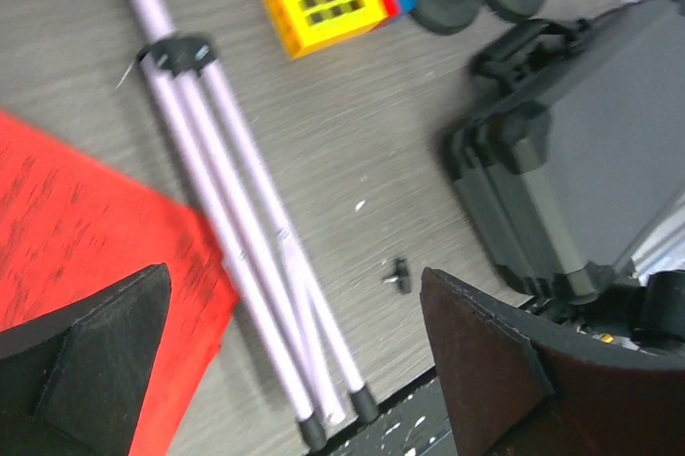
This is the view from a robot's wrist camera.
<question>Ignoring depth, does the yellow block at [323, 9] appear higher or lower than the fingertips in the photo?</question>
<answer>higher</answer>
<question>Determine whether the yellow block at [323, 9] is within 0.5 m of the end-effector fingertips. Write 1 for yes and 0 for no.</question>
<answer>1</answer>
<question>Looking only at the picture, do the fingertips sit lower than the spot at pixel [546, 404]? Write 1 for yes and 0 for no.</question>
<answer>0</answer>
